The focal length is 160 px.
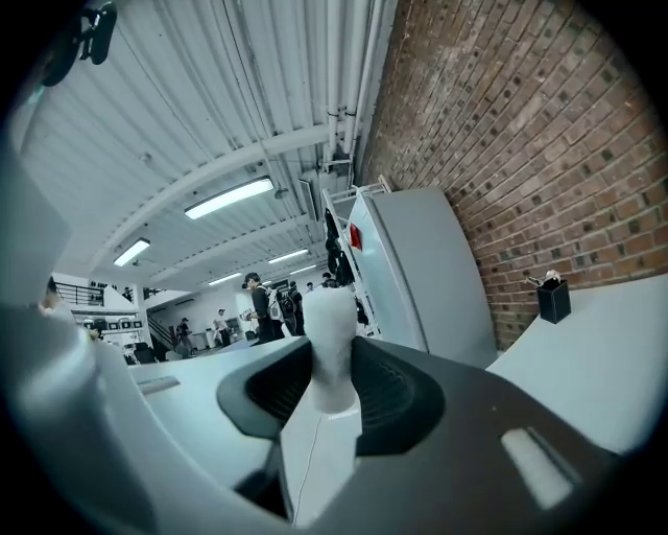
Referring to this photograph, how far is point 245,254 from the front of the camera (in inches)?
152.49

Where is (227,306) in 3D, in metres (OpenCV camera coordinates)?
(-3.226, 1.393, 4.202)

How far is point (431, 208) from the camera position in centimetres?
76.2

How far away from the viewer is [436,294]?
65.9 centimetres

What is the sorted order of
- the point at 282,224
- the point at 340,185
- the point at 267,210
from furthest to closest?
the point at 282,224 → the point at 267,210 → the point at 340,185

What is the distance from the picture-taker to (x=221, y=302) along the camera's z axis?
4.20m

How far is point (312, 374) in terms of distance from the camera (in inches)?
3.78

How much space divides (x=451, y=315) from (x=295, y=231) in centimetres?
362.8

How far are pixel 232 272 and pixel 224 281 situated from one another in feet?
1.61

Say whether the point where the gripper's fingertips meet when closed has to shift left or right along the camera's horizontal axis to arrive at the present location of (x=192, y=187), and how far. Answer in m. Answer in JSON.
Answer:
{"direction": "left", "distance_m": 1.665}

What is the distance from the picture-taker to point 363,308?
1.40 m

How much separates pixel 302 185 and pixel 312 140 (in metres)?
0.72

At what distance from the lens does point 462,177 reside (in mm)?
675

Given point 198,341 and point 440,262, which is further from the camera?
point 198,341

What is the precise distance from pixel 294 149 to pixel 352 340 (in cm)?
230.2

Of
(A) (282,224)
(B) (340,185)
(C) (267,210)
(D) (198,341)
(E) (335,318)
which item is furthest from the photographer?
(D) (198,341)

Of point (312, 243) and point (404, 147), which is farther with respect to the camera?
point (312, 243)

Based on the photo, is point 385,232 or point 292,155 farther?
point 292,155

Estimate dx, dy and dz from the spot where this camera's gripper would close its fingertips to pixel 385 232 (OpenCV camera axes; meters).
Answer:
(0.257, -0.188, 0.603)

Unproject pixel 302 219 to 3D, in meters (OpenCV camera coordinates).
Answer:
(-0.679, -0.934, 3.450)

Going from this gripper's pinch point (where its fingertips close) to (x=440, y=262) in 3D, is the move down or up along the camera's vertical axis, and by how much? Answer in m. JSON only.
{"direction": "up", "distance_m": 0.046}

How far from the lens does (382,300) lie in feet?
2.91

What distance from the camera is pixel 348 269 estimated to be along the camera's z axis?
1.29 meters

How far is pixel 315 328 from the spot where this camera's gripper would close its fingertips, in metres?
0.02

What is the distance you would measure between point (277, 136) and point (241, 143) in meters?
0.41

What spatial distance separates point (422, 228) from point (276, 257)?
162.74 inches

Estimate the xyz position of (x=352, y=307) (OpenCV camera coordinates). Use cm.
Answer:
(1.3, 3.0, 9.9)
